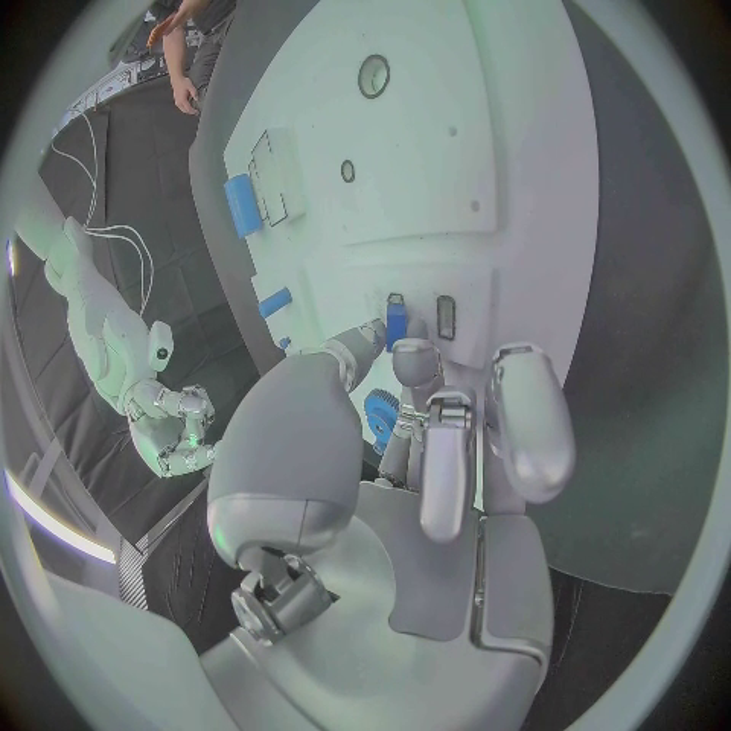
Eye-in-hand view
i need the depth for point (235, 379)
44.7 in
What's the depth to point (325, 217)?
5.9 in
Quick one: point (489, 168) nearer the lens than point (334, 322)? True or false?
True
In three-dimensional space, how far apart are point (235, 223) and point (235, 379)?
46.4 in
